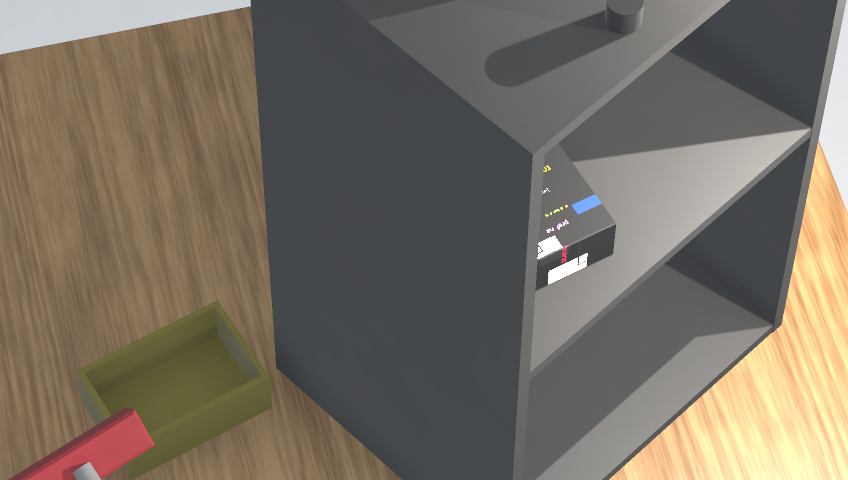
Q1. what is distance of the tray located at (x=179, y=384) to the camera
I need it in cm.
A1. The tray located at (x=179, y=384) sits about 216 centimetres away.

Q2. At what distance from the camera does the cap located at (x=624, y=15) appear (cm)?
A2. 168 centimetres.

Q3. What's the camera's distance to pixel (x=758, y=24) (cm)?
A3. I'd say 194 centimetres.

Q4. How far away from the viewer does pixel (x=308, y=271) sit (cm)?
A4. Depth: 201 centimetres.

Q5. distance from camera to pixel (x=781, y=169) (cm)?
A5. 203 centimetres.

